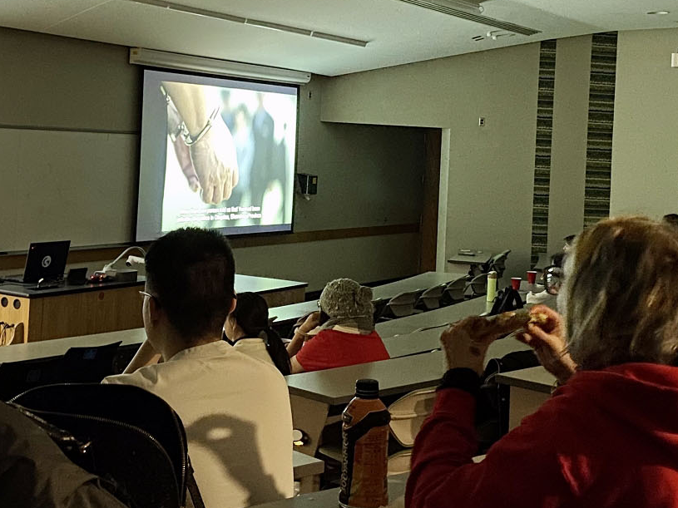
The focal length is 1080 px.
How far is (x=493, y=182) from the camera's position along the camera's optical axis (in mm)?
13853

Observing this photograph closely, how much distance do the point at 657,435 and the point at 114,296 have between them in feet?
24.8

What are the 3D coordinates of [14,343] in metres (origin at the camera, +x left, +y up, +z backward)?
(2.40, -0.66, -8.10)

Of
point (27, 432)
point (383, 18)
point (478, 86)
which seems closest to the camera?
point (27, 432)

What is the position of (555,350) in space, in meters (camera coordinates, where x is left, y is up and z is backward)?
(-0.50, -0.22, -2.55)

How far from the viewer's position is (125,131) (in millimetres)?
11255

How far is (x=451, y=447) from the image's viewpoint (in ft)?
7.01

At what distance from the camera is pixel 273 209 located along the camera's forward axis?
13483 millimetres

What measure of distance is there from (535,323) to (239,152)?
34.7ft

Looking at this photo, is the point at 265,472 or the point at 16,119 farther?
the point at 16,119

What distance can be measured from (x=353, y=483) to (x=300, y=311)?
5.39 metres

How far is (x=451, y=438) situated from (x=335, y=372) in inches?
94.0

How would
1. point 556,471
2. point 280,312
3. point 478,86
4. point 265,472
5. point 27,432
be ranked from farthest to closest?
1. point 478,86
2. point 280,312
3. point 265,472
4. point 556,471
5. point 27,432

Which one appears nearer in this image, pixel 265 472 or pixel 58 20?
pixel 265 472

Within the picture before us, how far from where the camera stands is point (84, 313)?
8767mm

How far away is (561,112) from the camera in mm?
13452

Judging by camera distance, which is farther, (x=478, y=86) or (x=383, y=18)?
(x=478, y=86)

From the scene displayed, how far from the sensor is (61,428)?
4.71 ft

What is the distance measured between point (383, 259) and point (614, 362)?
1373 centimetres

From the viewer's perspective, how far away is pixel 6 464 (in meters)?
1.03

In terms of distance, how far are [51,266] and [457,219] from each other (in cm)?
670

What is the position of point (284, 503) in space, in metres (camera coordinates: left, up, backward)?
(0.12, -0.54, -2.42)

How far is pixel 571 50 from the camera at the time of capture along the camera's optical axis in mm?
13343
